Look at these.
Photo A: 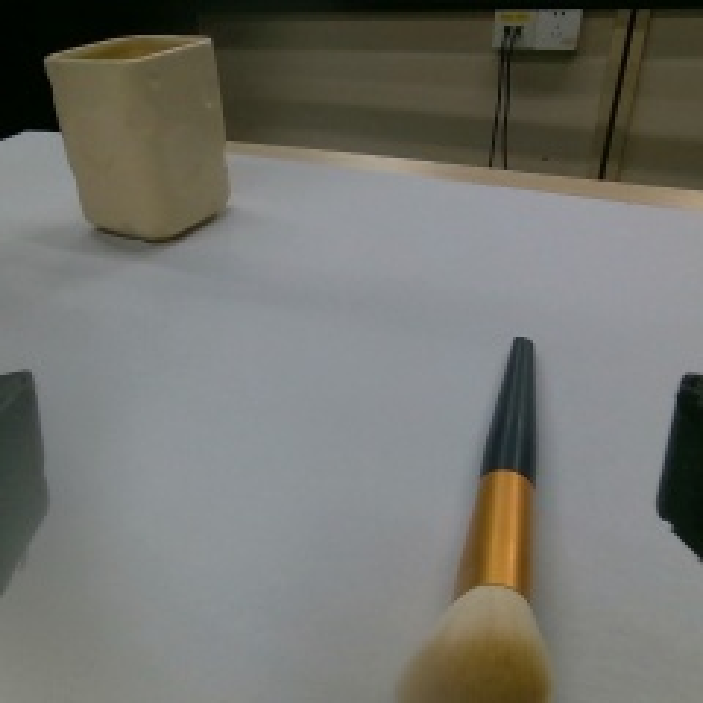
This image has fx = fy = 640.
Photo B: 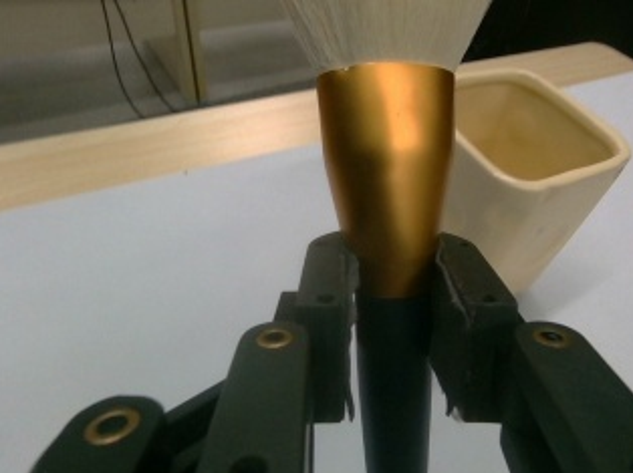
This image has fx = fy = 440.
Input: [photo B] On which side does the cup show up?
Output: Right.
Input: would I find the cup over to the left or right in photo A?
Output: Left.
